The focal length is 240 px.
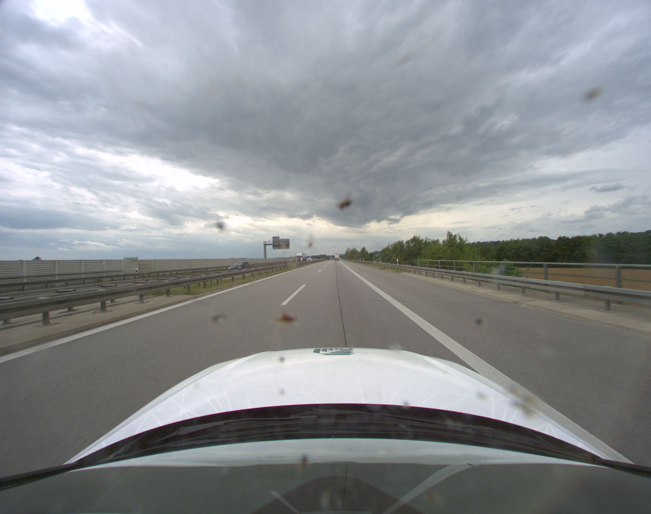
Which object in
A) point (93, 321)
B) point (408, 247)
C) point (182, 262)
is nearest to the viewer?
point (93, 321)

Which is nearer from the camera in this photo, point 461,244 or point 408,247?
point 461,244

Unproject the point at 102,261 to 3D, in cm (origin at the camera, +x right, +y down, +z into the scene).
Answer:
(-2222, 61, 2380)

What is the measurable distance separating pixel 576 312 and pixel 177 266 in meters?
41.8

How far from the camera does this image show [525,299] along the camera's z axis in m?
7.97

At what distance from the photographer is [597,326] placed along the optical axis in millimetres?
5158

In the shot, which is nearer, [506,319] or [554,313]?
[506,319]

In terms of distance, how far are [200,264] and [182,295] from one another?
121 feet

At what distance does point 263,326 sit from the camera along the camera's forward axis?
17.9ft

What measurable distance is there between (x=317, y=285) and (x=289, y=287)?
1.52 m

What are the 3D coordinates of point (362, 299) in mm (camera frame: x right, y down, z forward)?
(1145, 1542, 8733)

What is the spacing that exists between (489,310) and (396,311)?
2.60 m

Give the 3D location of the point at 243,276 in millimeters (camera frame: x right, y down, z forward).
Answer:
(-6954, 1693, 19651)

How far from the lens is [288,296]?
948cm

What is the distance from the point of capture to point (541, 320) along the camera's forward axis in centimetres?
570

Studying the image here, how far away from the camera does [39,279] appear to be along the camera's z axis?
1865 centimetres

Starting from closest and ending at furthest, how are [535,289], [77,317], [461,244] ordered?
[77,317] < [535,289] < [461,244]

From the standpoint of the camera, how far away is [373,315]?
6295mm

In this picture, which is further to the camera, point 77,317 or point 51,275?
point 51,275

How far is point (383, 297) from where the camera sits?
925 centimetres

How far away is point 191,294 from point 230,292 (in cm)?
154

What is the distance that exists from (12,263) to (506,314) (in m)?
29.0

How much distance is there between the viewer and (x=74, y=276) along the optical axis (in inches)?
835
